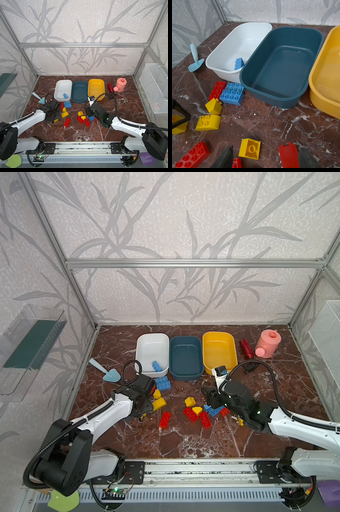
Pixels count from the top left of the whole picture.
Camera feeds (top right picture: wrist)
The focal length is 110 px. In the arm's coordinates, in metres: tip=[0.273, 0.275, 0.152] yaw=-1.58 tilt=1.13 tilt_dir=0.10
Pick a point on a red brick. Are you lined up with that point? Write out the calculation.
Red brick: at (288, 159)
Where the gripper would land if lowered vertically: (280, 165)
Gap right in the picture ≈ 0.019 m
Gap up in the picture ≈ 0.005 m
Picture right, in the arm's axes = (cos(yaw), sin(yaw)) = (cos(-1.58), sin(-1.58)) = (-0.009, -1.000)
Picture up, in the arm's axes = (-sin(yaw), cos(yaw)) = (1.000, -0.009)
Move = gap right × picture right + gap up × picture up = 0.019 × (-0.009, -1.000) + 0.005 × (1.000, -0.009) = (0.005, -0.019) m
New position = tip + move = (0.273, 0.275) + (0.005, -0.019) = (0.278, 0.256) m
Length of the move = √(0.005² + (-0.019)²) = 0.01965 m
Lined up (within 0.02 m)? 0.01965 < 0.02, so yes
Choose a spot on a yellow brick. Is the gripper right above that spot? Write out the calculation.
Yellow brick: at (249, 149)
Where the gripper would land if lowered vertically: (280, 165)
Gap right in the picture ≈ -0.055 m
Gap up in the picture ≈ 0.025 m
Picture right, in the arm's axes = (cos(yaw), sin(yaw)) = (cos(-1.58), sin(-1.58)) = (-0.009, -1.000)
Picture up, in the arm's axes = (-sin(yaw), cos(yaw)) = (1.000, -0.009)
Move = gap right × picture right + gap up × picture up = -0.055 × (-0.009, -1.000) + 0.025 × (1.000, -0.009) = (0.025, 0.055) m
New position = tip + move = (0.273, 0.275) + (0.025, 0.055) = (0.298, 0.330) m
Length of the move = √(0.025² + 0.055²) = 0.060 m
Lined up (within 0.02 m)? 0.060 ≥ 0.02, so no
